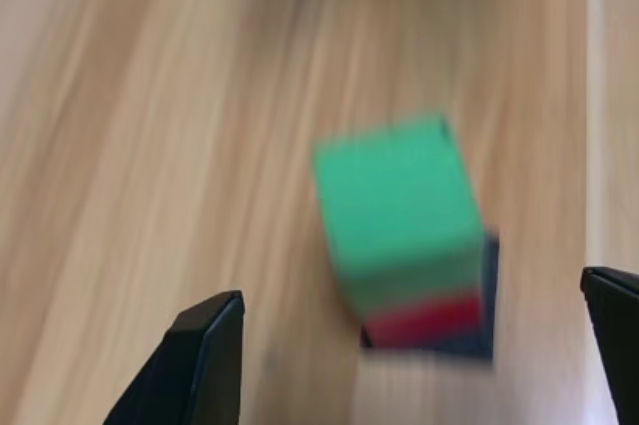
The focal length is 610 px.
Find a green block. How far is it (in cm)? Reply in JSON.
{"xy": [396, 196], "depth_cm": 17.5}
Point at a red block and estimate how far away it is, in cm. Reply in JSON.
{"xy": [435, 320], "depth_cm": 21.5}
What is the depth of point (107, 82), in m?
0.301
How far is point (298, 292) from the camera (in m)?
0.246
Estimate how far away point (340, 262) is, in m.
0.172
